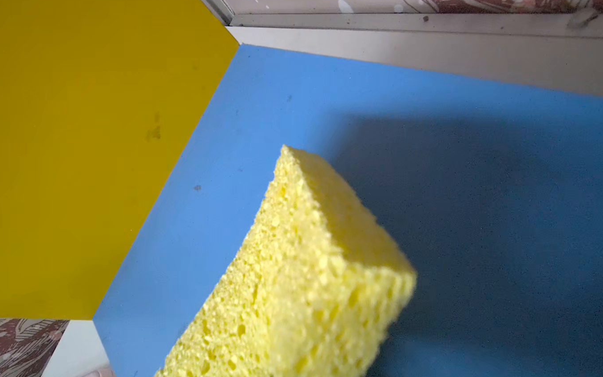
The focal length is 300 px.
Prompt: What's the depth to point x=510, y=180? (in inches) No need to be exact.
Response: 4 inches

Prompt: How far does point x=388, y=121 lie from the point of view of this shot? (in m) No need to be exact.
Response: 0.13 meters

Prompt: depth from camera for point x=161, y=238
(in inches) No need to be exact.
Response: 7 inches

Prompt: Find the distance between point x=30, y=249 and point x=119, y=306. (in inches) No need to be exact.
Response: 2 inches

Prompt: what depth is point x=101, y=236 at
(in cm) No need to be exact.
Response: 18 centimeters

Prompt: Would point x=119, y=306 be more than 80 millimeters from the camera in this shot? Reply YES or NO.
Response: YES

